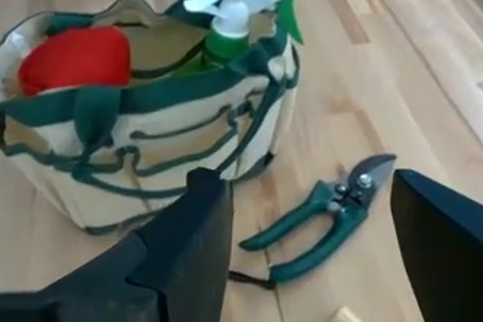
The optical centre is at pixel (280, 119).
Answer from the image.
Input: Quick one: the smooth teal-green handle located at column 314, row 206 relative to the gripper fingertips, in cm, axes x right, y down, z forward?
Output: [1.9, 5.6, 27.1]
